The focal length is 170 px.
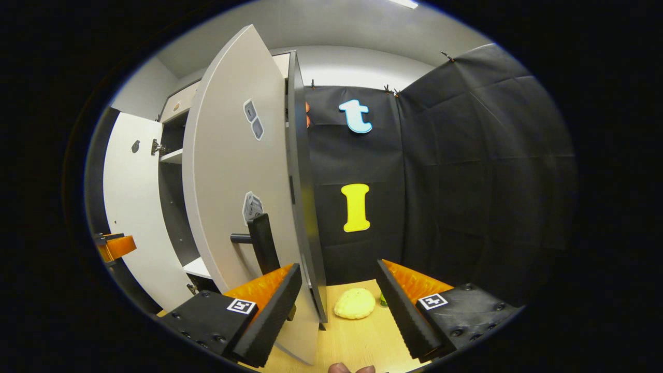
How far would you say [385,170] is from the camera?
1024mm

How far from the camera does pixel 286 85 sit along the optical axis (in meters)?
0.327

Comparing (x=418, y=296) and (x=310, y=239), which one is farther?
(x=310, y=239)

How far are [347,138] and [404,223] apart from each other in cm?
75.3

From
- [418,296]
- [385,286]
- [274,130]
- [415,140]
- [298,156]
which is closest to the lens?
[418,296]

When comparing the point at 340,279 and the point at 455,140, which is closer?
the point at 455,140

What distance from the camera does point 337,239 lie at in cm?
100.6

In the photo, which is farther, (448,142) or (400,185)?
(400,185)

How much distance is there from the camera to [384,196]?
1.032 metres

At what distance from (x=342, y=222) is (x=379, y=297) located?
21.64 inches

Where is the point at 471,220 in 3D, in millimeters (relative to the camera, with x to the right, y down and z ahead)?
(655, 160, 565)

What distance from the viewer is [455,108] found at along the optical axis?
0.558m

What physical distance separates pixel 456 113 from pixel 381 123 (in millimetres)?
537

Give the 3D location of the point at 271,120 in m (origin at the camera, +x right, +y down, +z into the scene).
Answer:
(-0.108, -0.139, 0.254)

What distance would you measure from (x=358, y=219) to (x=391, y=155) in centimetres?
52.9

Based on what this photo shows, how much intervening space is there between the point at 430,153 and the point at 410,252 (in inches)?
29.71

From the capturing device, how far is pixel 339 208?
0.996m

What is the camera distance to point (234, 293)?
7.5 cm

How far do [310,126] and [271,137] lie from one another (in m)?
0.758

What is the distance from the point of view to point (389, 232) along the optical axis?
41.49 inches

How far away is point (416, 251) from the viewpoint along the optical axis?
940 millimetres

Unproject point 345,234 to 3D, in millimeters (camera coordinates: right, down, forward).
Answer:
(84, 319, 1013)

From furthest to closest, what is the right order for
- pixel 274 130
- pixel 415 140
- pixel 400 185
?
pixel 400 185, pixel 415 140, pixel 274 130
